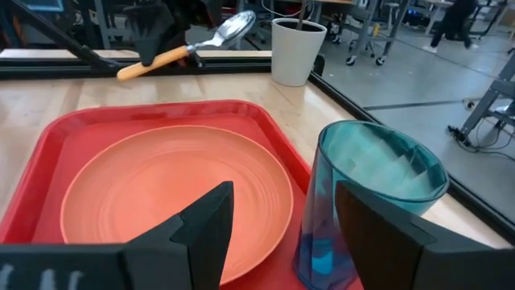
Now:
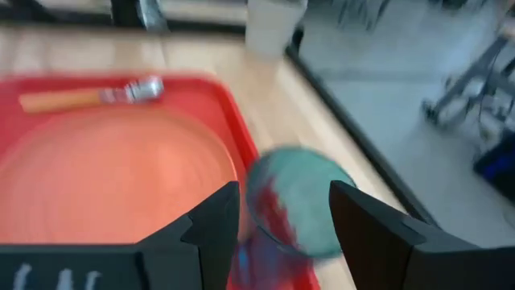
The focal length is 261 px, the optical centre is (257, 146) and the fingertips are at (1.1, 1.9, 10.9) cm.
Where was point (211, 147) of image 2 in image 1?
[256, 156]
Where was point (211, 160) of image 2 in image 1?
[260, 168]
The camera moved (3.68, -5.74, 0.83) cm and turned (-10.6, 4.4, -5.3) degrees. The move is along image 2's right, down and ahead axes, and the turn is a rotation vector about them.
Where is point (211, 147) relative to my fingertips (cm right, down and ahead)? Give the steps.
Match in image 1: (256, 156)
Lens distortion: small
Corrected for the turn = (256, 156) rotated by (10.6, -4.4, 5.3) degrees = (237, 106)
Disparity in y = 106 − 147 = -41 px
Pixels from centre = 106 − 146 = -40 px
Depth = (focal length × move down − pixels from centre × move ahead) ÷ disparity = (261 × (-5.74) − (-40) × 0.83) ÷ (-41) = (-1498.14 − (-33.2)) ÷ (-41) = -1464.94 ÷ (-41) = 35.7 cm
Right of the camera = (x − centre x) × depth ÷ focal length = (211 − 257) × 35.7 ÷ 261 = -6.3 cm
Down from the camera = (y − centre y) × depth ÷ focal length = (147 − 146) × 35.7 ÷ 261 = 0.1 cm
From the fingertips = (right, down, depth) − fingertips = (-6.3, 0.1, 35.7) − (1.1, 1.9, 10.9) = (-7.4, -1.8, 24.8) cm
Between the fingers? no
